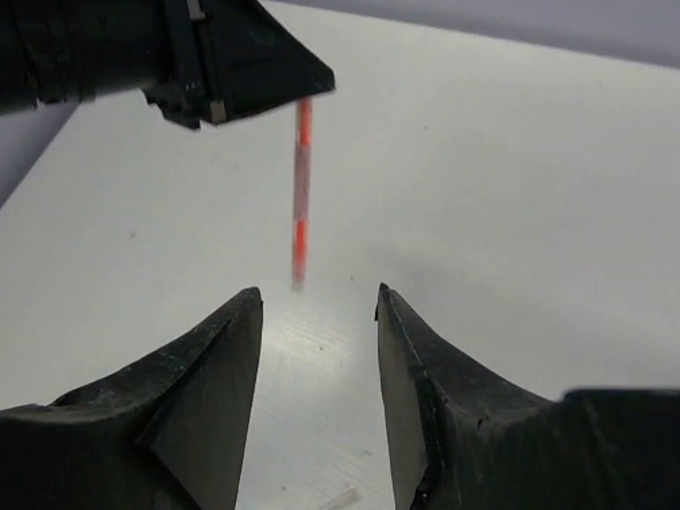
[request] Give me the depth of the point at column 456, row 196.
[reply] About 21.5 inches
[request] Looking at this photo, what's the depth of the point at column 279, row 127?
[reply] About 25.3 inches
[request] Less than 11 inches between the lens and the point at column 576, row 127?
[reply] No
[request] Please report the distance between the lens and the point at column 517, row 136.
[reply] About 22.0 inches
